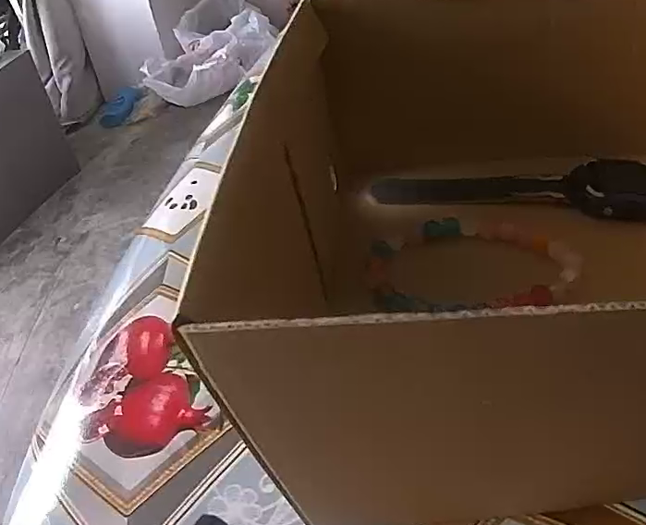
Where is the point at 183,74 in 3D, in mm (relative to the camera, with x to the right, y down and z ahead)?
(-412, -536, 1530)

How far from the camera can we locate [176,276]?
0.976 ft

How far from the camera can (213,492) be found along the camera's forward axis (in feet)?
0.66

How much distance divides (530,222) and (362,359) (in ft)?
0.60

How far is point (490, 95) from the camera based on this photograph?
282 millimetres

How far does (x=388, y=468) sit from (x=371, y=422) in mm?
24

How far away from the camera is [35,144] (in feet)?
4.34

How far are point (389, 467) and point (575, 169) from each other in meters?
0.20

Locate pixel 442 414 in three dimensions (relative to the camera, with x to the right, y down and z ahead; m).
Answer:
(0.026, 0.034, 0.123)

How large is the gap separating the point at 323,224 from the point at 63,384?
0.519ft

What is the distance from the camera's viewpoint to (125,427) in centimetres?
23.5

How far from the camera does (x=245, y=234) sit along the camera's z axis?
0.16 meters

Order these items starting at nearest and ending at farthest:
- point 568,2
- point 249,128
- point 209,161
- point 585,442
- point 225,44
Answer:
1. point 585,442
2. point 249,128
3. point 568,2
4. point 209,161
5. point 225,44

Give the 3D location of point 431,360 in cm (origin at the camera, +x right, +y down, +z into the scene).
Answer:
(2.1, 1.9, 10.9)

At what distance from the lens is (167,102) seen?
159.2 centimetres

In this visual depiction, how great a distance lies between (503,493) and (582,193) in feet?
0.55

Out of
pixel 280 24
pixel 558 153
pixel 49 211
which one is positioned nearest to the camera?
pixel 558 153

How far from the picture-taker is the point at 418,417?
12.4 cm

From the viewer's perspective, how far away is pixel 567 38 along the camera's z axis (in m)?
0.26

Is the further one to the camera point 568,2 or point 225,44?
point 225,44

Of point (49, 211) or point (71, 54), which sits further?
point (71, 54)

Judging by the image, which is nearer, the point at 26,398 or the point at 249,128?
the point at 249,128

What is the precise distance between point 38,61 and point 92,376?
1621mm
